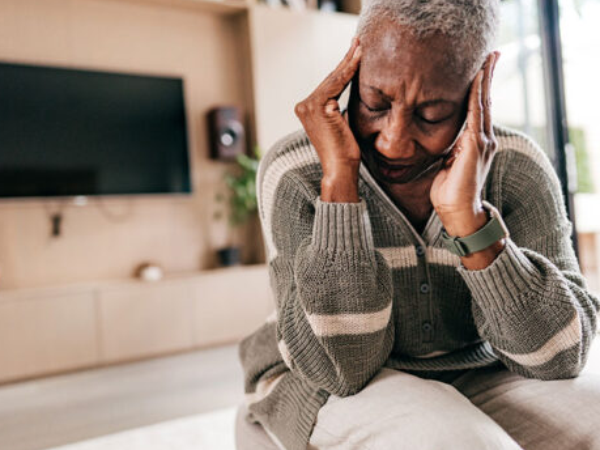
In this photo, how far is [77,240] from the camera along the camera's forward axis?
3.27 meters

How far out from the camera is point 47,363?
2.82 metres

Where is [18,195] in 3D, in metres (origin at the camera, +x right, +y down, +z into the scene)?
(-1.47, -0.15, 3.00)

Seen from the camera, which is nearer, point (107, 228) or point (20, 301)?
point (20, 301)

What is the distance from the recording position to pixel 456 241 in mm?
784

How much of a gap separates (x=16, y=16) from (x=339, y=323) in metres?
3.09

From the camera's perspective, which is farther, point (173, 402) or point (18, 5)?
point (18, 5)

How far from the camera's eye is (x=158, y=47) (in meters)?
3.52

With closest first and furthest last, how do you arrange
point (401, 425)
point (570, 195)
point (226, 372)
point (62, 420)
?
1. point (401, 425)
2. point (62, 420)
3. point (226, 372)
4. point (570, 195)

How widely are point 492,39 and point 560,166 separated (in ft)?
8.87

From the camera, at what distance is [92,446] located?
1.77 metres

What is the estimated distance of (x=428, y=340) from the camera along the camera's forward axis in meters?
0.90

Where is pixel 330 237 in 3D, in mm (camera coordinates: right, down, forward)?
(42, 17, 792)

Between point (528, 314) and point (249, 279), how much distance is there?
106 inches

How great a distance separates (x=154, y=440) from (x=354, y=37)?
4.74ft

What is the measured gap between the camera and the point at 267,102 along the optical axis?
3625 mm

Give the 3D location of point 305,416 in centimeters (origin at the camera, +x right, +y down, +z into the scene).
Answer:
(1, 27, 82)

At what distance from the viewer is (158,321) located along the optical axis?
3.11 metres

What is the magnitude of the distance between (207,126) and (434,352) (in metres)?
2.94

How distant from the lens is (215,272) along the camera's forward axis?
3333mm

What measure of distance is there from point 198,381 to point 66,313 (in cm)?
83

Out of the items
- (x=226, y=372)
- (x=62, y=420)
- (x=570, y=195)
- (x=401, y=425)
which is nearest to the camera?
(x=401, y=425)

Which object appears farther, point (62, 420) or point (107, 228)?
point (107, 228)
